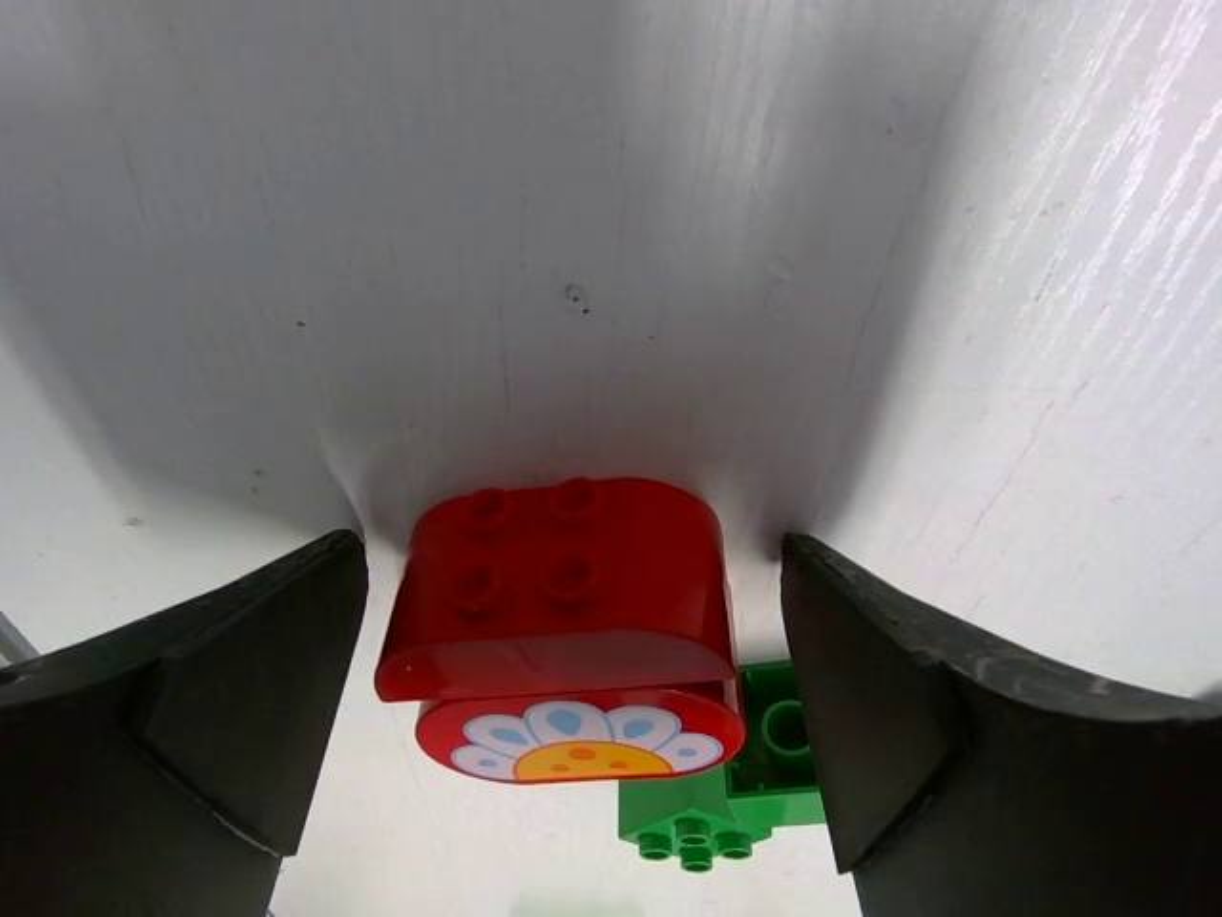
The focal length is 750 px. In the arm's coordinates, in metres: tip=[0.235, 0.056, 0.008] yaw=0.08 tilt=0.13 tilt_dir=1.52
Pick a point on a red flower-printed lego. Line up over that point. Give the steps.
Red flower-printed lego: at (554, 583)
Where the gripper would land: (569, 549)
Error right in the picture: about -0.001 m
Error up in the picture: about 0.020 m (measured in the arm's xy plane; from this camera angle, the point appears below the landing spot)
Picture right, in the arm's axes = (cos(yaw), sin(yaw)) = (cos(0.08), sin(0.08)) = (0.997, 0.080)
Picture up, in the arm's axes = (-sin(yaw), cos(yaw)) = (-0.080, 0.997)
Move = error right * picture right + error up * picture up = -0.001 * (0.997, 0.080) + 0.020 * (-0.080, 0.997) = (-0.003, 0.020) m
New position = tip + move = (0.235, 0.056) + (-0.003, 0.020) = (0.232, 0.076) m
Distance to move = sqrt((-0.003)^2 + 0.020^2) = 0.02022 m
Lined up before the move (within 0.02 m)? 0.02022 >= 0.02, so no
